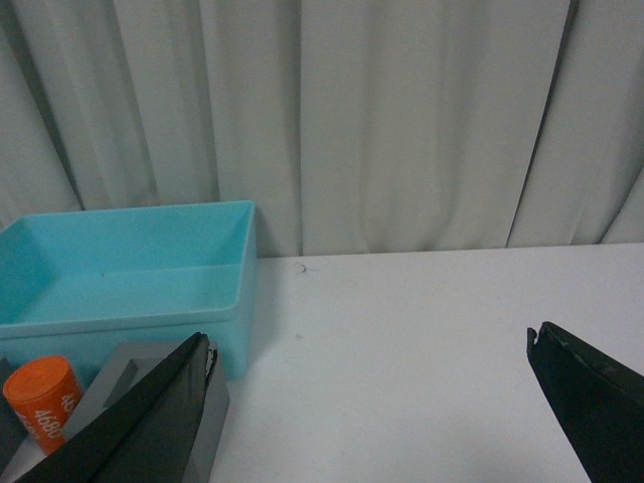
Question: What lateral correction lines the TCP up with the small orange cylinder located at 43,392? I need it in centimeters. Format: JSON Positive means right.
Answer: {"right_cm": -22.8}

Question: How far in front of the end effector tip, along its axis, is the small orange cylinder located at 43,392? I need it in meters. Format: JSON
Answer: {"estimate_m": 0.136}

